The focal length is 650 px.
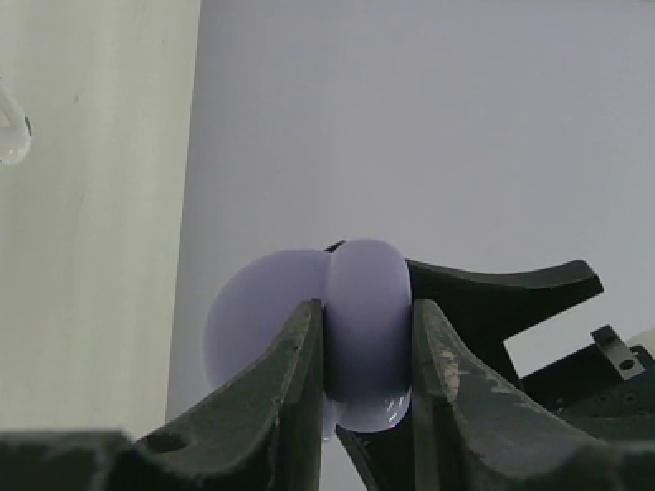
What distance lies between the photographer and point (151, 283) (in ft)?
1.933

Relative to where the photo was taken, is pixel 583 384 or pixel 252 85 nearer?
pixel 583 384

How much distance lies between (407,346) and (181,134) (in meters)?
0.582

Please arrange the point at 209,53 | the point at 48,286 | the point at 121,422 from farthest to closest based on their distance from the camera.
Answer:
1. the point at 209,53
2. the point at 121,422
3. the point at 48,286

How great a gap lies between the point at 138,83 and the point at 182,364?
419 mm

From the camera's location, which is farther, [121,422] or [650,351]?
[121,422]

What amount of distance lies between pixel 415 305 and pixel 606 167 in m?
0.784

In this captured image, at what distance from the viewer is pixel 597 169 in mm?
829

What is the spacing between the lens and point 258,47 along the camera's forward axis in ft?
2.624

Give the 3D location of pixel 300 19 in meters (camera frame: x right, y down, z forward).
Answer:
(-0.034, -0.283, 0.802)

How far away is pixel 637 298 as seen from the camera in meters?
0.839

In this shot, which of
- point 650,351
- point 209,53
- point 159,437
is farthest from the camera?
point 209,53

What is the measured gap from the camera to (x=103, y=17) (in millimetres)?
381

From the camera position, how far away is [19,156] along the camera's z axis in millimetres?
257

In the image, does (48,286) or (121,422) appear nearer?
(48,286)

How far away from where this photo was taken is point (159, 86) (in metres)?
0.549

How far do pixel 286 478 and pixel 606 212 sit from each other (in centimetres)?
84.3

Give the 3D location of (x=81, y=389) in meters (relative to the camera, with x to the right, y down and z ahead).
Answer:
(-0.149, 0.087, 0.406)

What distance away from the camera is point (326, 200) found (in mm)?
809

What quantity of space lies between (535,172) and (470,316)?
60.0cm

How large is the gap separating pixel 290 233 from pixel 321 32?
256 mm

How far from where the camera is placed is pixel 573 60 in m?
0.822

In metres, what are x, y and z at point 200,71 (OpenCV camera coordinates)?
(-0.154, -0.212, 0.795)
